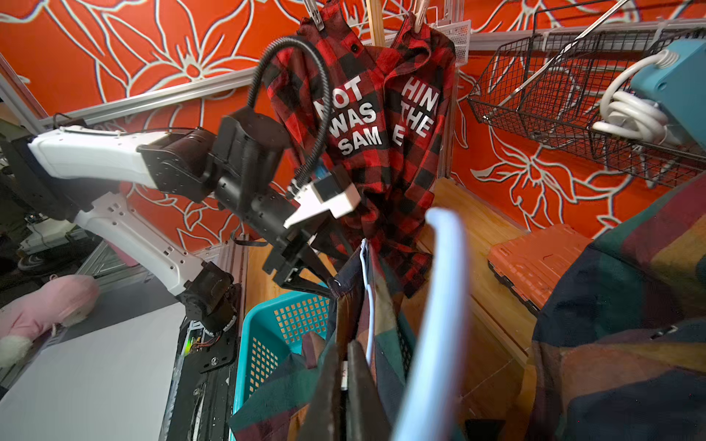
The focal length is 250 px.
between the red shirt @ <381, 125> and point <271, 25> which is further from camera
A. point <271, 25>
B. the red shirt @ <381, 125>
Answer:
A
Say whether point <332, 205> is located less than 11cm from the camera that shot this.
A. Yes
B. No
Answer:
B
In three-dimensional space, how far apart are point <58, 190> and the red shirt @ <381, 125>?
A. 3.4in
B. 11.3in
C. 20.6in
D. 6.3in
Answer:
C
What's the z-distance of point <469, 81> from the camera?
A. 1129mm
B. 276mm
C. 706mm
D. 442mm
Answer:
C
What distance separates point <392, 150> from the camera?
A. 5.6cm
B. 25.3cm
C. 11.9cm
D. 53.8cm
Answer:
D
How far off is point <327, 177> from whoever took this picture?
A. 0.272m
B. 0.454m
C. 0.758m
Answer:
A
